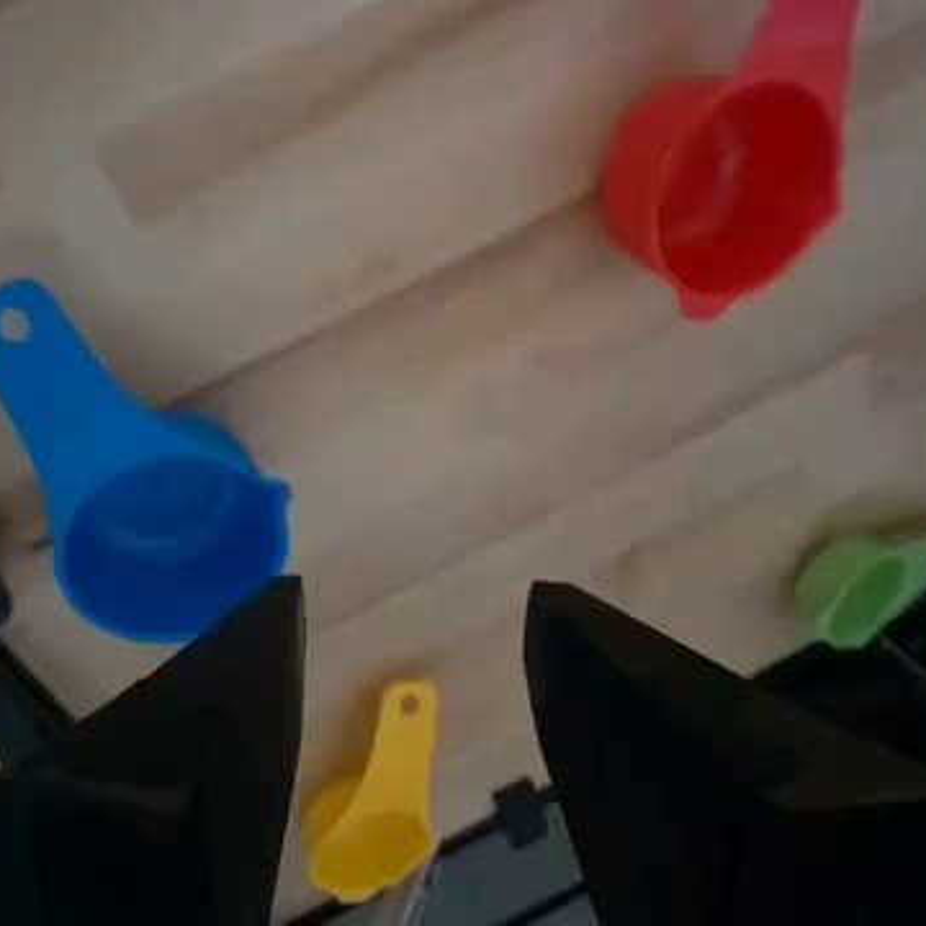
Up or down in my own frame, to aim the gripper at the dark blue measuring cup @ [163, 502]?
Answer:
Down.
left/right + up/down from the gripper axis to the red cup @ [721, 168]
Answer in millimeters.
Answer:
132 mm to the right, then 56 mm up.
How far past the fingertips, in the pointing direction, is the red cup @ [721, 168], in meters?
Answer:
0.240 m.
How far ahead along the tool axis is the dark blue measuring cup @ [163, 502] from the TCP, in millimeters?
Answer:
211 mm.
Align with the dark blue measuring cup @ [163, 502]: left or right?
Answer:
Left.
